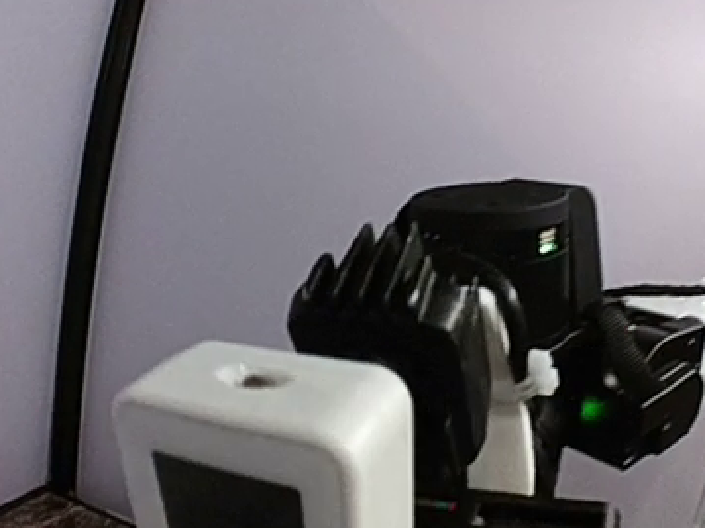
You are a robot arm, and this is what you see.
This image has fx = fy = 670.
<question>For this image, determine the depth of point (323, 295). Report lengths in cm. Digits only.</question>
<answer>13.1</answer>
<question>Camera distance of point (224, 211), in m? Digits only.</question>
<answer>0.808</answer>
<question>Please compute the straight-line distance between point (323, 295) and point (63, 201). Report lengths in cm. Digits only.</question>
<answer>77.5</answer>
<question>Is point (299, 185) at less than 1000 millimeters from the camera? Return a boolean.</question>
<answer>True</answer>
